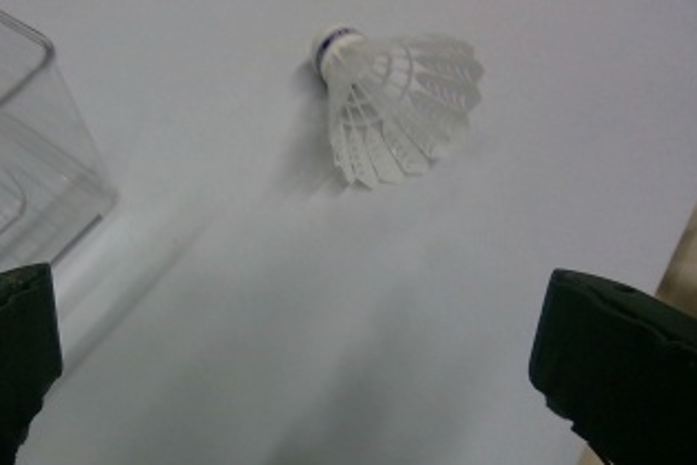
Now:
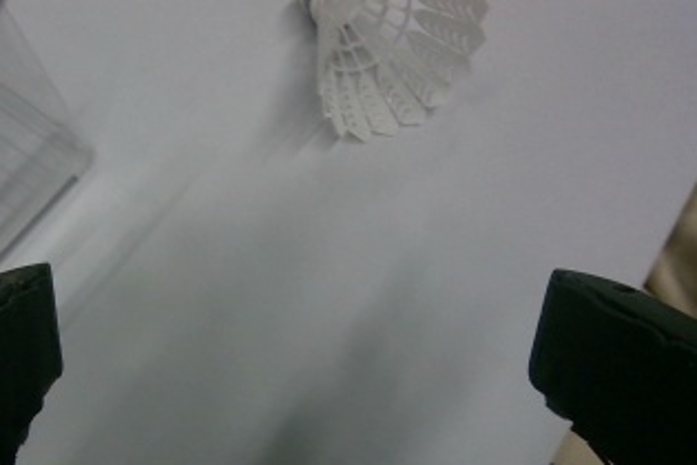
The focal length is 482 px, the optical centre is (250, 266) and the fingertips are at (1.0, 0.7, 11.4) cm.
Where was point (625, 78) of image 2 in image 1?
[613, 135]
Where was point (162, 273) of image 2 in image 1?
[179, 306]
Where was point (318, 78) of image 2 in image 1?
[329, 130]
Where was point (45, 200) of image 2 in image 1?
[70, 237]
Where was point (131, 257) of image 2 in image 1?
[150, 292]
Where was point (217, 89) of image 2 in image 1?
[235, 139]
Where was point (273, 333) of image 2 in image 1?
[280, 364]
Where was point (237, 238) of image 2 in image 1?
[251, 275]
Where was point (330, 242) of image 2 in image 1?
[340, 280]
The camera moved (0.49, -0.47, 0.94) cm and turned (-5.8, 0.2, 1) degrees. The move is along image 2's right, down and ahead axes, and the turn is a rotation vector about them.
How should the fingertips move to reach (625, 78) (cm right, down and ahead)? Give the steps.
In image 1: (613, 135)
Lens distortion: small
Corrected for the turn = (613, 135) rotated by (5.8, -0.2, -1) degrees = (620, 75)
Disparity in x = 620 - 625 = -5 px, too small to triangulate
Estimated depth ≈ 20.1 cm
Right of the camera ≈ 15.8 cm
Down from the camera ≈ -7.9 cm
From the fingertips = (right, down, depth) - fingertips = (15.8, -7.9, 20.1) - (1.0, 0.7, 11.4) = (14.8, -8.6, 8.7) cm
If I closed now, would that point be between the fingertips? no
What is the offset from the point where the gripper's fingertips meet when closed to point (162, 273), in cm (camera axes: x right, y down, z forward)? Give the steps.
In image 1: (179, 306)
Lens distortion: small
Corrected for the turn = (179, 306) rotated by (5.8, -0.2, -1) degrees = (178, 258)
Disparity in x = 178 - 162 = 16 px
Pixels from centre = 178 - 250 = -72 px
Depth = (focal length * move right - pixels from centre * move ahead) / disparity = (482 * 0.49 - (-72) * 0.94) / 16 = (236.18 - (-67.68)) / 16 = 303.86 / 16 = 19.0 cm
Right of the camera = (x - centre x) * depth / focal length = (162 - 250) * 19.0 / 482 = -3.5 cm
Down from the camera = (y - centre y) * depth / focal length = (273 - 266) * 19.0 / 482 = 0.3 cm
From the fingertips = (right, down, depth) - fingertips = (-3.5, 0.3, 19.0) - (1.0, 0.7, 11.4) = (-4.5, -0.4, 7.6) cm
If I closed now, would that point be between the fingertips? no
